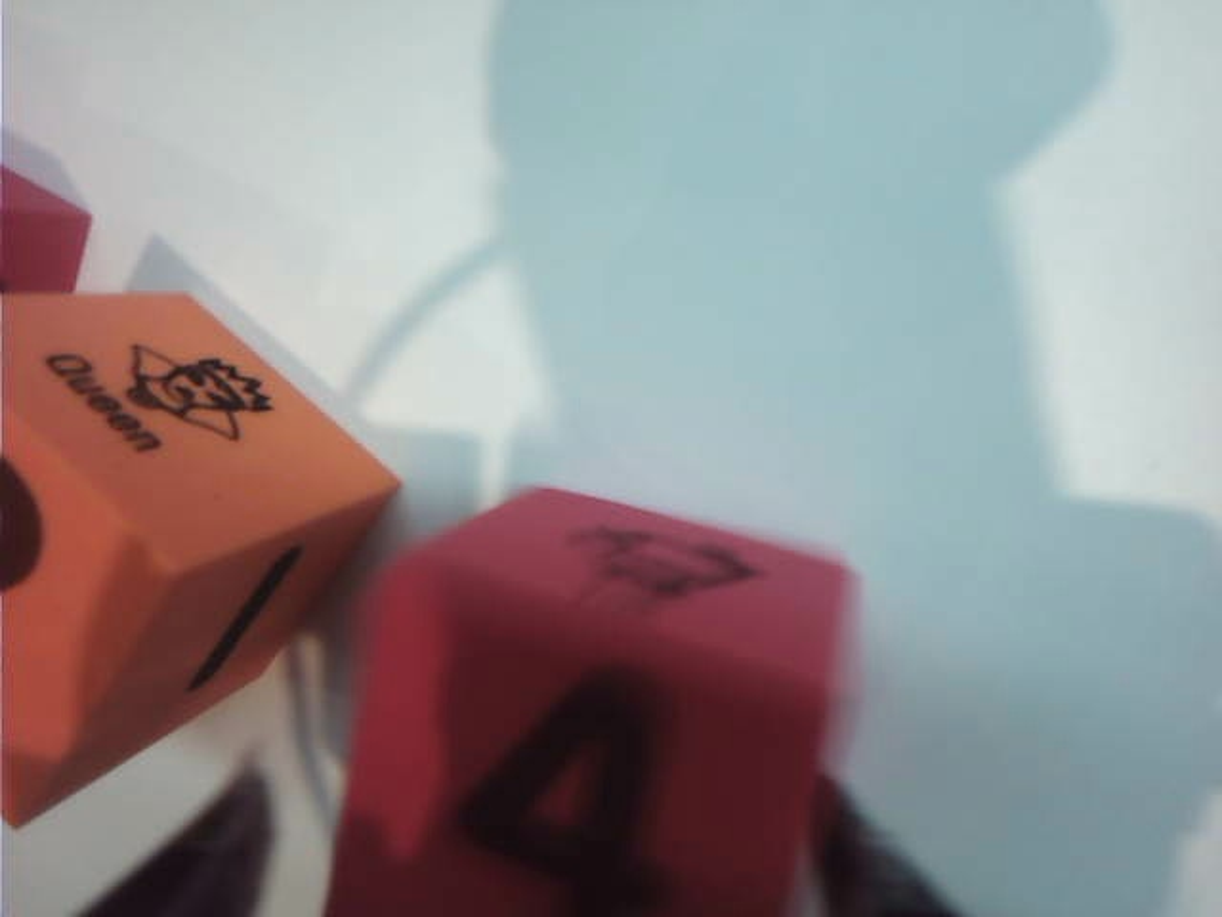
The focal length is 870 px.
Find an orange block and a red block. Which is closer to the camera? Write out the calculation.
Orange block: at (184, 501), depth ~ 10.8 cm
Red block: at (600, 698), depth ~ 8.5 cm
Compare the depths: 8.5 < 10.8
Closer: red block
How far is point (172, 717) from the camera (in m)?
0.128
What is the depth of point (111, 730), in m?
0.114
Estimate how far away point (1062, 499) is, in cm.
11.9
